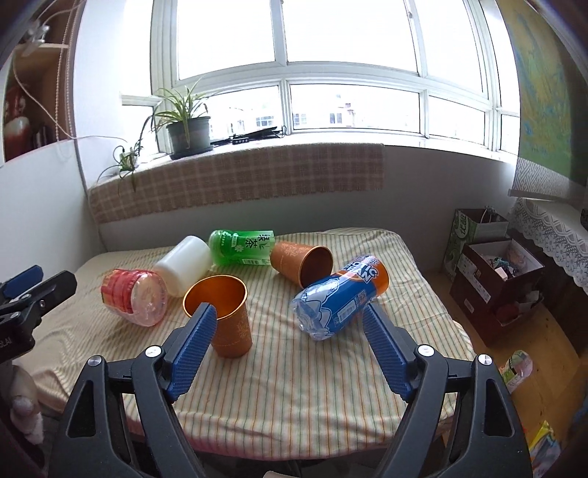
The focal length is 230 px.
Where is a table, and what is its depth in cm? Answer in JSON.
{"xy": [279, 386], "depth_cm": 20.8}
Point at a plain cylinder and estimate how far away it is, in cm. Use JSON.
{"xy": [184, 265], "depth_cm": 33.3}
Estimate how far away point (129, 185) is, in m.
0.525
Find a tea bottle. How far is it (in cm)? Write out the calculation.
Location: (243, 247)
Opposite edges: (241, 231), (241, 263)
Size in the image = 263 − 231 = 32 px
Real size ≈ 5.8 cm
Depth = focal length × real size ÷ size in the image = 230 × 5.8 ÷ 32 = 41.7 cm
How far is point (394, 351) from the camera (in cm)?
7.2
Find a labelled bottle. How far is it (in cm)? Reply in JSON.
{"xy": [340, 296], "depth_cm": 24.2}
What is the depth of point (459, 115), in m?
1.059
